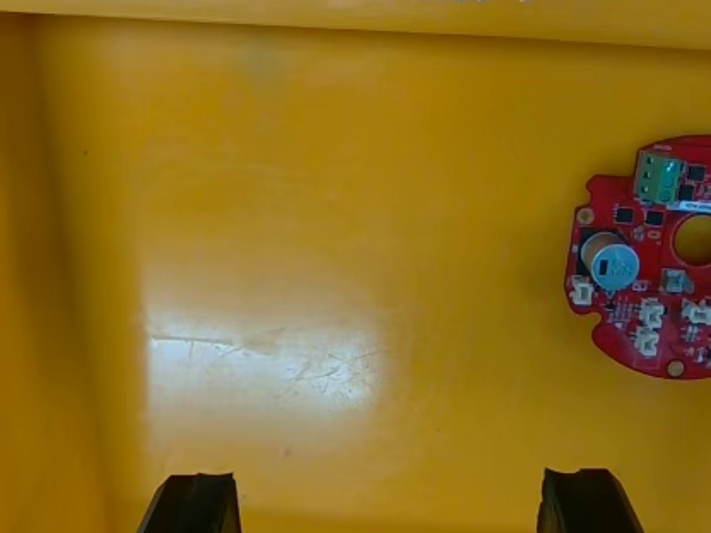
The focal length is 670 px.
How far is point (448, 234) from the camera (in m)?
0.25
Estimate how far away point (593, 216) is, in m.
0.24
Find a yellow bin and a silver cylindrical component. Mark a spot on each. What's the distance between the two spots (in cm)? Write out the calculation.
Yellow bin: pixel (308, 58), depth ≈ 22.9 cm
Silver cylindrical component: pixel (611, 263), depth ≈ 22.3 cm
Offset across the image ≈ 12.3 cm
Depth offset = 22.9 - 22.3 = 0.6 cm
Total distance = √(offset across the image² + depth offset²) = √(12.3² + 0.6²) = 12.3 cm
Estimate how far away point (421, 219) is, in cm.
24.9
